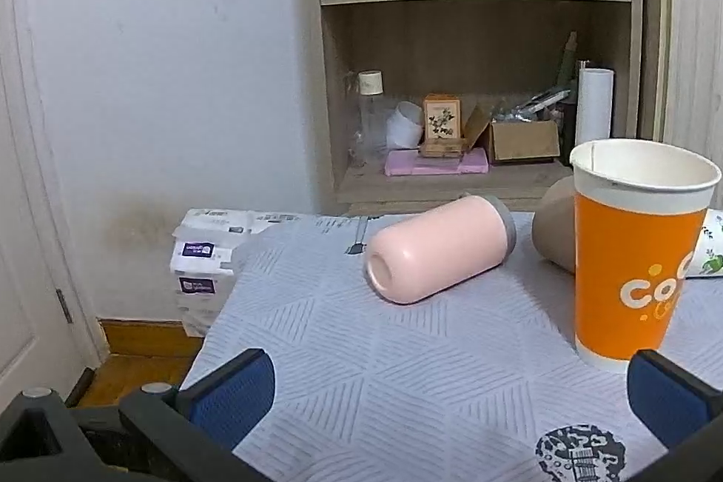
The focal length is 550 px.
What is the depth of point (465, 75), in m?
1.058
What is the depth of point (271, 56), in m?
1.124
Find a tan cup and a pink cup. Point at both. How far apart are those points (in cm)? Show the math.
Tan cup: at (552, 234), depth ≈ 43.5 cm
Pink cup: at (438, 258), depth ≈ 41.0 cm
Difference across the image ≈ 9.2 cm
Depth difference = 43.5 - 41.0 = 2.5 cm
Total distance = √(difference across the image² + depth difference²) = √(9.2² + 2.5²) = 9.5 cm
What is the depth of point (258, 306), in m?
0.412
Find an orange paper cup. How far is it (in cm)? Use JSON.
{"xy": [638, 258], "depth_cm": 29.6}
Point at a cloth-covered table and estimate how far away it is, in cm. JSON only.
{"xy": [438, 360], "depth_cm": 35.3}
